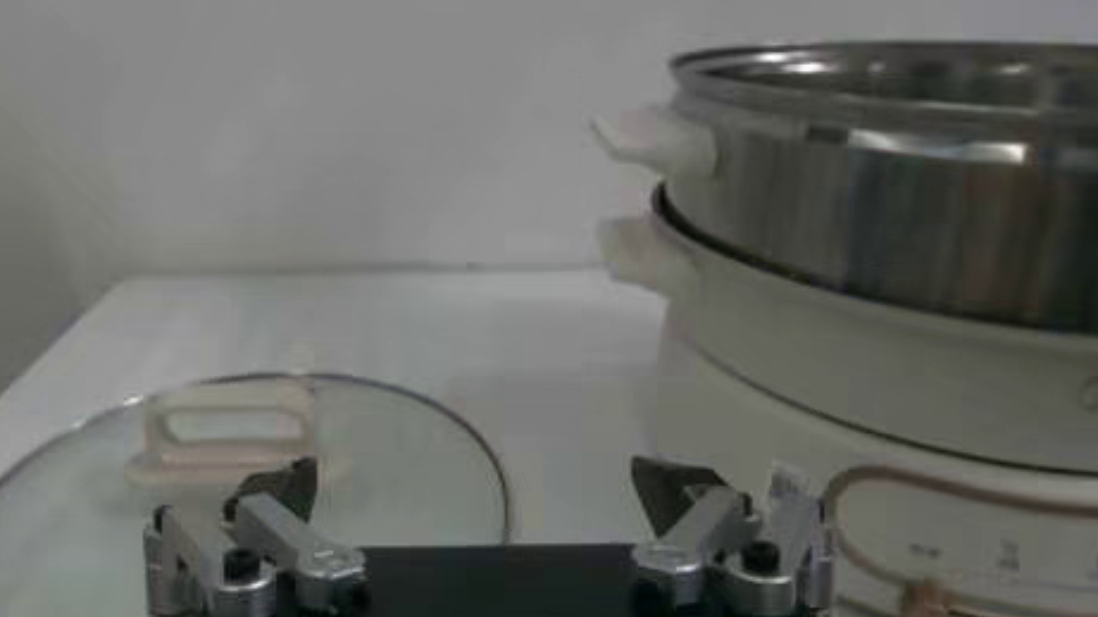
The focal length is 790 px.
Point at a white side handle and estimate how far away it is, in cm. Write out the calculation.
Position in the image: (649, 136)
Edge pixels: (599, 140), (713, 140)
Size in the image = 713 - 599 = 114 px
Real size ≈ 5.0 cm
Depth = focal length × real size / size in the image = 790 × 5.0 / 114 = 34.6 cm
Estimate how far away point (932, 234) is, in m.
0.267
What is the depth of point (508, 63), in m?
0.681
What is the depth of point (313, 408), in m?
0.401
